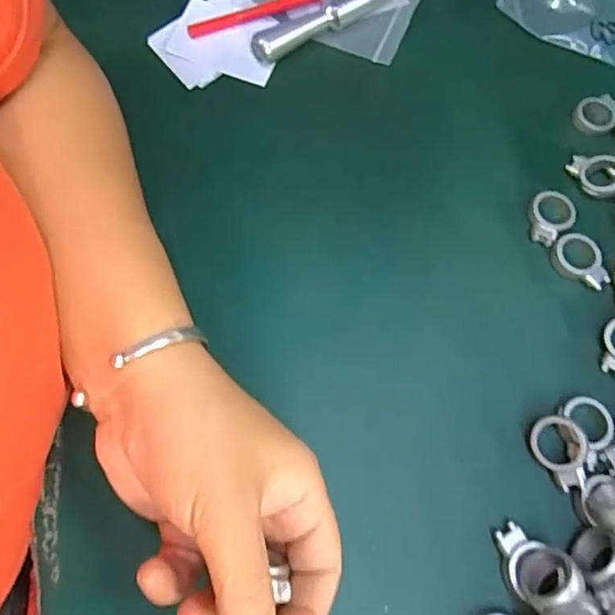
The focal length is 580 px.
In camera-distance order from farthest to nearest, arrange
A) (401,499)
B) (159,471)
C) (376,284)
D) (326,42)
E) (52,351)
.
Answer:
(326,42), (376,284), (401,499), (52,351), (159,471)

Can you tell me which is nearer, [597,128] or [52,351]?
[52,351]

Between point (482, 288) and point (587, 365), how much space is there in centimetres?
6.8

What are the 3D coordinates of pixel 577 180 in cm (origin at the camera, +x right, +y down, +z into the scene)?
(17.0, -8.1, 35.8)

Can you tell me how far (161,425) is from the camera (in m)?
0.218

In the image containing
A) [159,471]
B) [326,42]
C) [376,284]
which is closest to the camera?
[159,471]

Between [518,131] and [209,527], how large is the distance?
30.3 cm

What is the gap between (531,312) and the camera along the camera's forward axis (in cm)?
33.9

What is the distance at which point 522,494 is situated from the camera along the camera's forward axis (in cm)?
30.4

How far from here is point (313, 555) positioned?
0.244 meters

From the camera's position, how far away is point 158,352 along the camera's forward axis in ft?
0.747

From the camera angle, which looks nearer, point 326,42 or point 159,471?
point 159,471

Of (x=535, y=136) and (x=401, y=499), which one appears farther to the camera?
(x=535, y=136)

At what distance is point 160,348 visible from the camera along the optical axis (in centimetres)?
23.0

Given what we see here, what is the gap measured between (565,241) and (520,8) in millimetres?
186

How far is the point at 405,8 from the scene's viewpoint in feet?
1.321

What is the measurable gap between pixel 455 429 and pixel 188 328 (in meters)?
0.160

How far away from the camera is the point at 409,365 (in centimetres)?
33.9

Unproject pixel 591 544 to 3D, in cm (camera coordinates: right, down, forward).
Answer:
(13.4, 10.9, 29.6)

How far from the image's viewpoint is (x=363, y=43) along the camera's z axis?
40.5cm

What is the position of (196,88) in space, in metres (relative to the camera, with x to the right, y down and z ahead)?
(-0.076, -0.150, 0.377)

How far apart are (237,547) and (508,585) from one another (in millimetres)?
147

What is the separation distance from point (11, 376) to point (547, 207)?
0.297 meters
